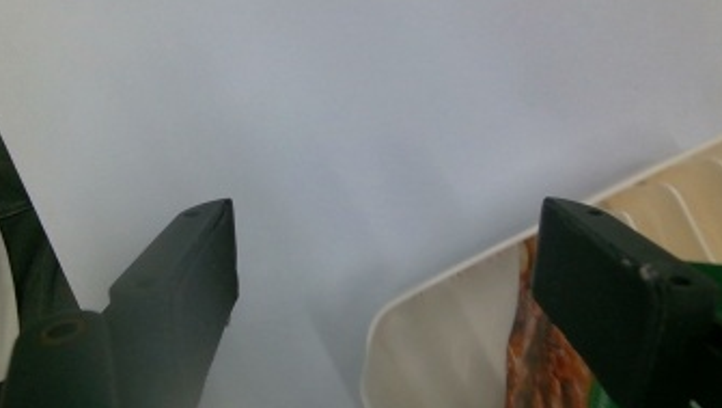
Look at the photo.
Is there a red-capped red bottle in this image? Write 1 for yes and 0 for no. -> 0
